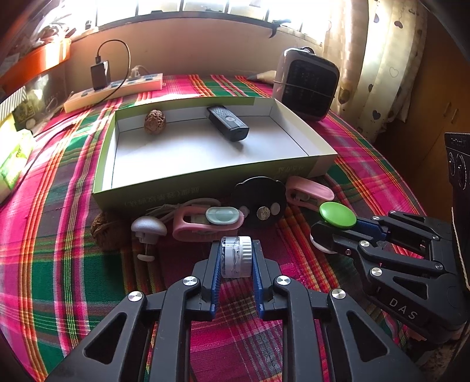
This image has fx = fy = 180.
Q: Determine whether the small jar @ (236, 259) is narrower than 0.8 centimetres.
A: no
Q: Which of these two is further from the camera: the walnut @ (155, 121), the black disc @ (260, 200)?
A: walnut
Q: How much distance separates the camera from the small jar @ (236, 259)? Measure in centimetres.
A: 10.0
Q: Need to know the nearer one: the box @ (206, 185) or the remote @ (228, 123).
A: box
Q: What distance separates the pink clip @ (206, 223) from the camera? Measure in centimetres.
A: 11.8
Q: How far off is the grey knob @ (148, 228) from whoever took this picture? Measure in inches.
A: 4.1
